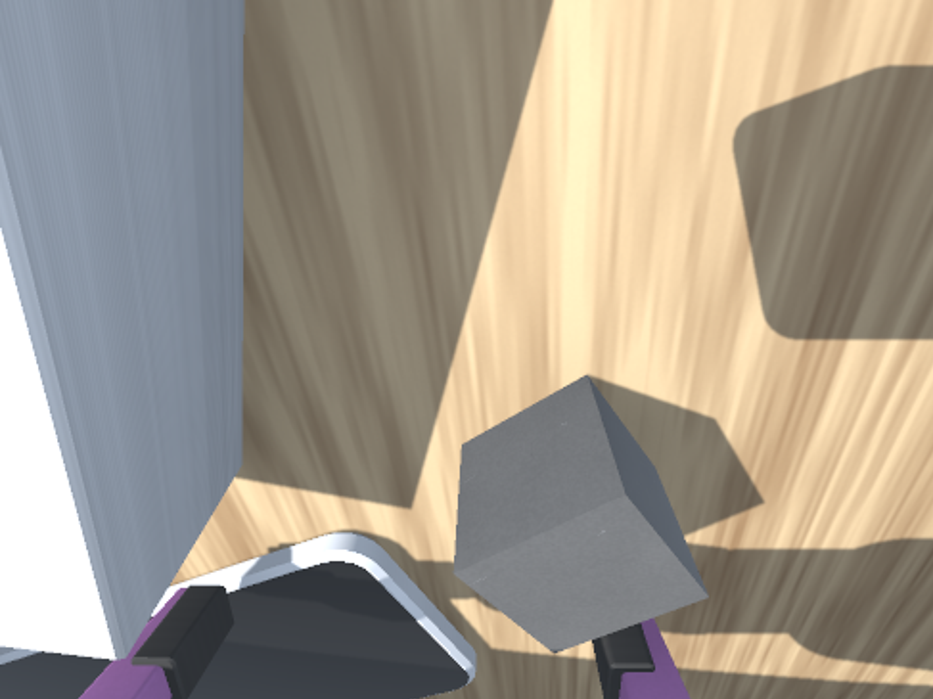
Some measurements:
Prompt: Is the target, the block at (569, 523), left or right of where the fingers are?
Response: Right, judging by the image.

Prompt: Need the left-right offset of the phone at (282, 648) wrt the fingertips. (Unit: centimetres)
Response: Around 4.1 cm left.

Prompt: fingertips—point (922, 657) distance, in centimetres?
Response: approx 17.3 cm

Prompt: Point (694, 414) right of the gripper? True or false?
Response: true

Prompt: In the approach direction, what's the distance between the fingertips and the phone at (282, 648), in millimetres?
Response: 16 mm along the approach axis.

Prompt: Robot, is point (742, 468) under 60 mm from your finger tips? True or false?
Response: false

